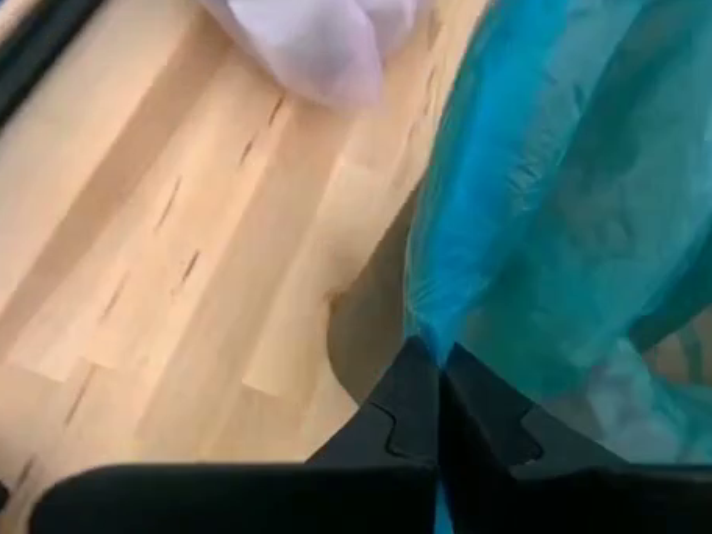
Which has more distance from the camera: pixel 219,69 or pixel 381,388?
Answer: pixel 219,69
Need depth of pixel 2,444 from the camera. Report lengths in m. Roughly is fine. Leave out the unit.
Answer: 0.27
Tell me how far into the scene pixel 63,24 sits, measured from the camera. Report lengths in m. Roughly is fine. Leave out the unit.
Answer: 0.33
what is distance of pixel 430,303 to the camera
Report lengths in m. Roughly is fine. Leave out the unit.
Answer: 0.10
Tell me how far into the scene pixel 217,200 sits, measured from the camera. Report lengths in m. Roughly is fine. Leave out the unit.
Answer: 0.34
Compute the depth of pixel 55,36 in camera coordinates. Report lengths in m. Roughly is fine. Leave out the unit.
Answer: 0.33
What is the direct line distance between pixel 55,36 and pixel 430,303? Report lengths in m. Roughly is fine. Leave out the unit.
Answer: 0.34
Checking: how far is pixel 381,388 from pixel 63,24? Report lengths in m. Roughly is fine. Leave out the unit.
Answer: 0.36
